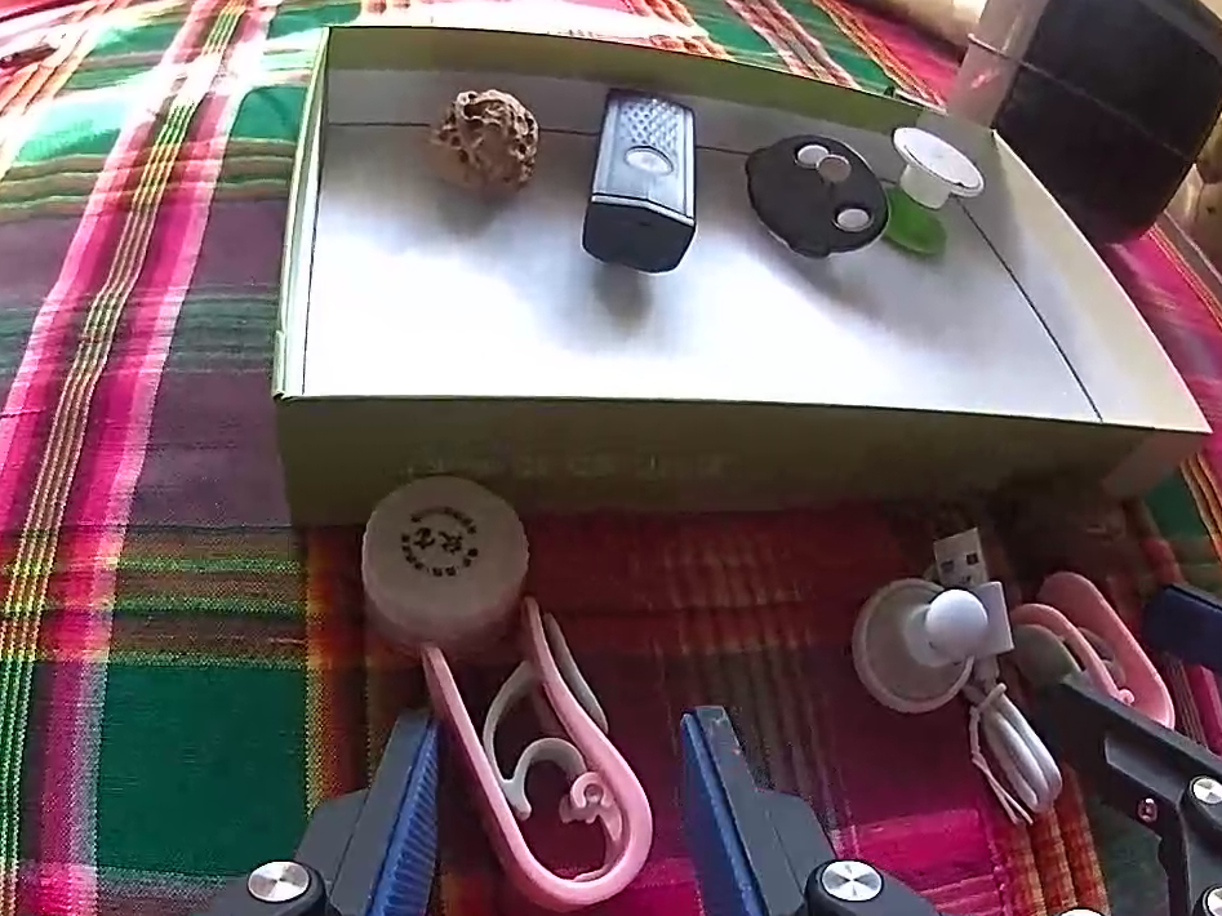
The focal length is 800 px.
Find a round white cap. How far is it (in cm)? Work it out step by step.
Pixel: (444, 556)
Endpoints: (442, 647), (449, 475)
Size in pixels = sqrt((449 - 442)**2 + (647 - 475)**2) = 172 px
Real size ~ 2.9 cm
Depth = focal length * real size / size in pixels = 800 * 2.9 / 172 = 13.5 cm
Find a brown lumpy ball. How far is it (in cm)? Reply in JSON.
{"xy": [487, 137], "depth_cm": 18.5}
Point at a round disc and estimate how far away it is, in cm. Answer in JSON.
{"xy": [816, 195], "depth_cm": 21.0}
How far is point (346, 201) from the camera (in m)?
0.194
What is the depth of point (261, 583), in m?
0.137
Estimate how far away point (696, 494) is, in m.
0.153
